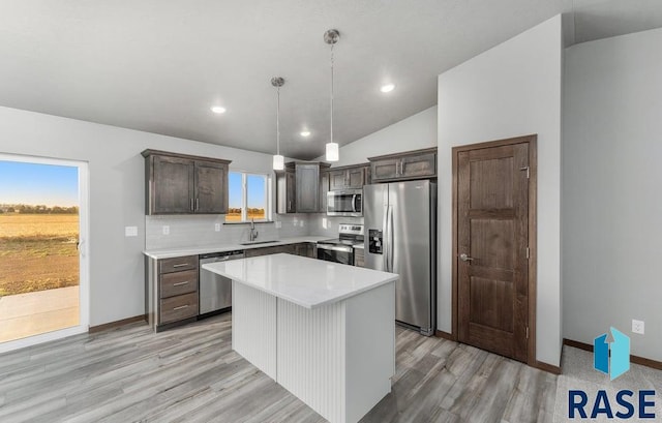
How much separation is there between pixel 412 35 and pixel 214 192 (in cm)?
309

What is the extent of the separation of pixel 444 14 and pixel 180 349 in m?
3.96

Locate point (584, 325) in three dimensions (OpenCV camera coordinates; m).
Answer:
(2.60, 1.17, 2.97)

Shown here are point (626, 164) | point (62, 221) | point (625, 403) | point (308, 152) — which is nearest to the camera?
point (625, 403)

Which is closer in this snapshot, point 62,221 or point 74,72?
point 74,72

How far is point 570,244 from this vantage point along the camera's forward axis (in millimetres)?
3027

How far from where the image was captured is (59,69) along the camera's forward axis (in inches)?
96.3

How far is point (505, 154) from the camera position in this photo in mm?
2771

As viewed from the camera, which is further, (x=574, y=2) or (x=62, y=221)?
(x=62, y=221)

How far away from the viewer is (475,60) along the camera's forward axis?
299 centimetres

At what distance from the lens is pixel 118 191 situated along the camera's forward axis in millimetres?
3512

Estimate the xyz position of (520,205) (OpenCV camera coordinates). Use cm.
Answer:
(175, -6, 268)

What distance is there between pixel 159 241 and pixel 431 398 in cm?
359

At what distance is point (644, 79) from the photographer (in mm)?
2660

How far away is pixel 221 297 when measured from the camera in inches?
154

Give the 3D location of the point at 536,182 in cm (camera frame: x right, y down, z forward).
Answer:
(184, -26, 260)

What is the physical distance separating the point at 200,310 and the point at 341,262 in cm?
203

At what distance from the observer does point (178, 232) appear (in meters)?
4.02

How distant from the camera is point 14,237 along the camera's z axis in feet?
9.81

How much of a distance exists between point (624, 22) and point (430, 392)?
3.58m

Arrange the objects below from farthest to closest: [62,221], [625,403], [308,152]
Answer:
[308,152] → [62,221] → [625,403]

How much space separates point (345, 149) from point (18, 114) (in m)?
4.10
